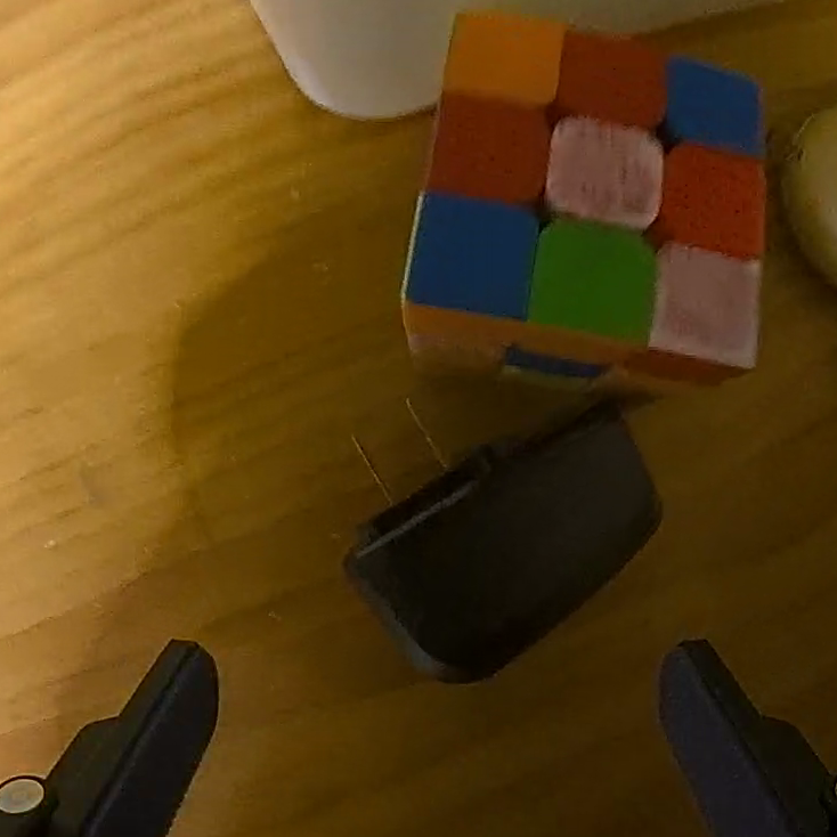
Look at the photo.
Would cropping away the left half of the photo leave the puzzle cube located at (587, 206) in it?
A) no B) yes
B
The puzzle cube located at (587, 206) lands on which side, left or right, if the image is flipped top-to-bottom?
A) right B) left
A
